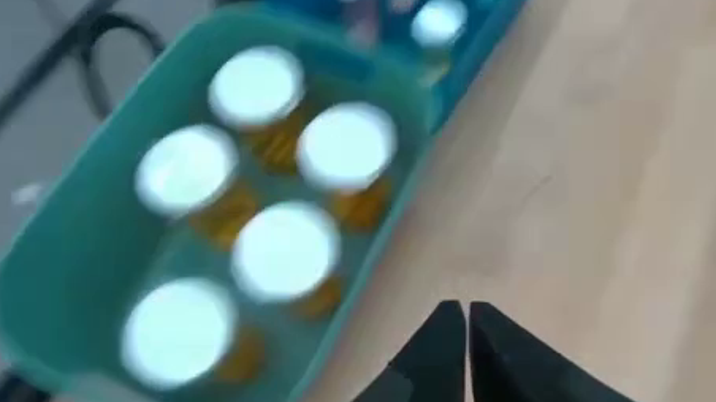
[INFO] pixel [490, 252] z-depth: 298 mm
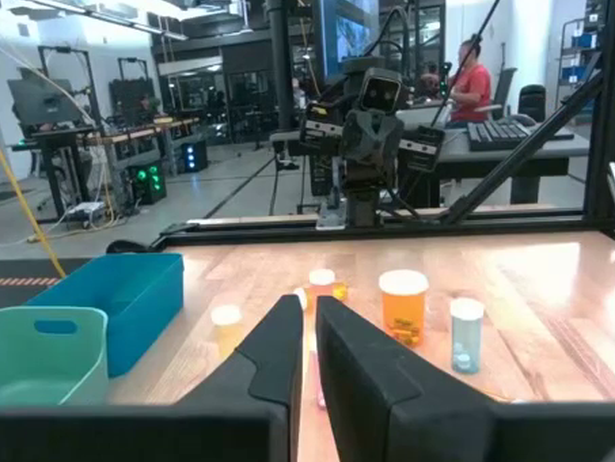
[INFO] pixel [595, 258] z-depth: 615 mm
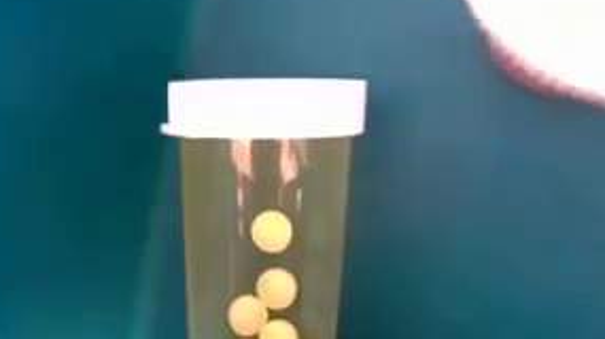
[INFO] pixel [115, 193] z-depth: 105 mm
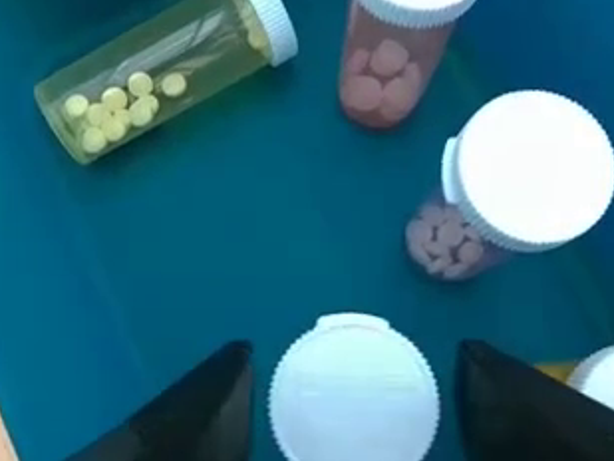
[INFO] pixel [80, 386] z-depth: 120 mm
